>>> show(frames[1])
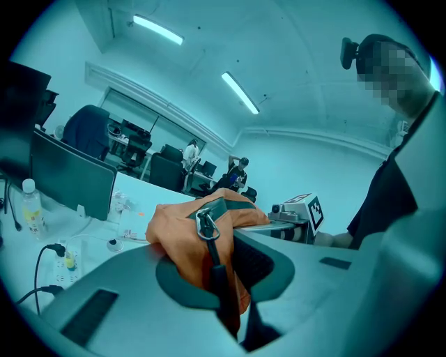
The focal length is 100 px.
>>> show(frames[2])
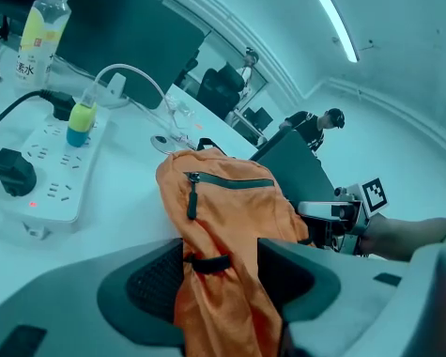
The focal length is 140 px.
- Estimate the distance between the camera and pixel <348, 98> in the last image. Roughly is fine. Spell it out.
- one hundred ninety centimetres
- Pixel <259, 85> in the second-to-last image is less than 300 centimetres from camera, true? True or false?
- true
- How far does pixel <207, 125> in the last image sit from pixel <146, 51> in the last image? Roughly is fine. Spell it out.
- forty-two centimetres
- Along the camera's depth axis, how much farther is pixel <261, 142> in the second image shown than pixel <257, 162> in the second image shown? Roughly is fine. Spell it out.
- two hundred twenty-six centimetres
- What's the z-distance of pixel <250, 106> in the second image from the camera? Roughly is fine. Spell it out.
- three hundred five centimetres
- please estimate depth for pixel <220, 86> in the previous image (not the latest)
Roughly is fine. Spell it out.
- two hundred fifteen centimetres
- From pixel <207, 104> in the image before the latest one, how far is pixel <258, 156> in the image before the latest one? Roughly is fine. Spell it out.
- two hundred five centimetres
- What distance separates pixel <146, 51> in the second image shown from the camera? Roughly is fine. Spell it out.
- twenty-four centimetres
